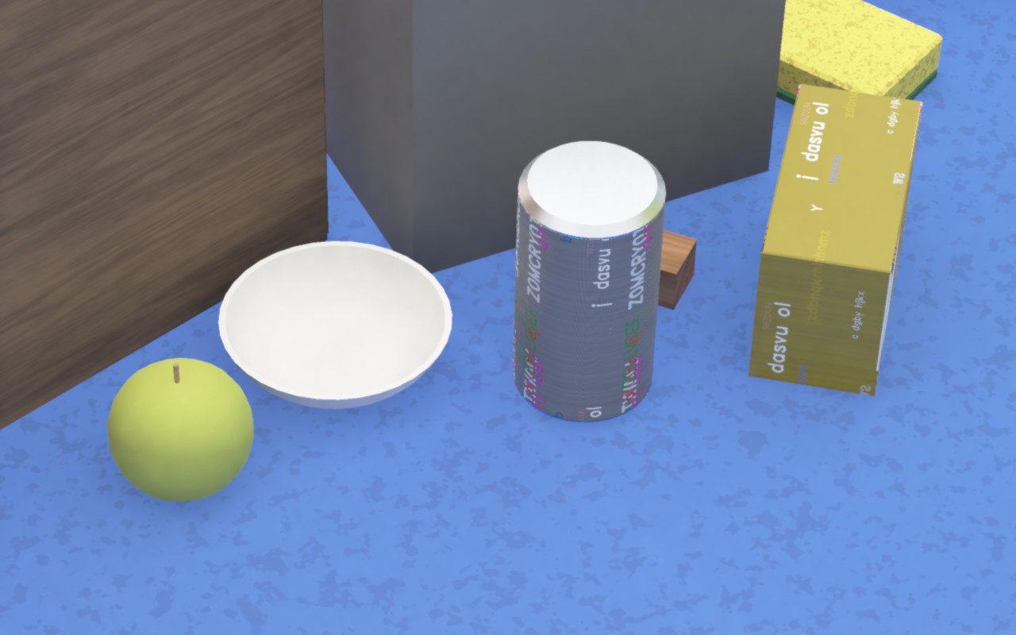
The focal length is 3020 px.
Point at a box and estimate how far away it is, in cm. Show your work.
Position in the image: (834, 240)
Endpoints: (808, 385), (857, 92)
Size in the image = √((857 - 808)² + (385 - 92)²) = 297 px
Physical size ≈ 14.8 cm
Depth = focal length · physical size / size in the image = 3020 · 14.8 / 297 = 150.5 cm
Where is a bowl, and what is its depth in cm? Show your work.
Position in the image: (335, 323)
Endpoints: (219, 325), (451, 325)
Size in the image = 451 - 219 = 232 px
Physical size ≈ 10.8 cm
Depth = focal length · physical size / size in the image = 3020 · 10.8 / 232 = 140.6 cm
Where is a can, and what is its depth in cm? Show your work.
Position in the image: (586, 280)
Endpoints: (584, 422), (593, 141)
Size in the image = √((593 - 584)² + (422 - 141)²) = 281 px
Physical size ≈ 13.3 cm
Depth = focal length · physical size / size in the image = 3020 · 13.3 / 281 = 142.9 cm
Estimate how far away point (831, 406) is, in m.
1.422
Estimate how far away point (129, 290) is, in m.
1.413
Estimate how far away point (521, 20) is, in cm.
140.4
